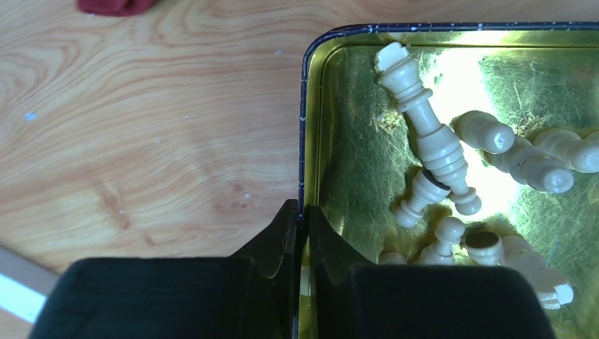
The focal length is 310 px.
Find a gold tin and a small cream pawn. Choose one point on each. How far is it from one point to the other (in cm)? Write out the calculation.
Gold tin: at (516, 73), depth ≈ 12.3 cm
Small cream pawn: at (560, 143), depth ≈ 12.3 cm
Difference in the image plane ≈ 3.3 cm
Depth difference = 12.3 - 12.3 = 0.0 cm
Distance = sqrt(difference in the image plane^2 + depth difference^2) = sqrt(3.3^2 + 0.0^2) = 3.3 cm
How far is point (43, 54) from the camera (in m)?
0.18
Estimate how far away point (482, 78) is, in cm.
12.5
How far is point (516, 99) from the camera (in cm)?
12.5
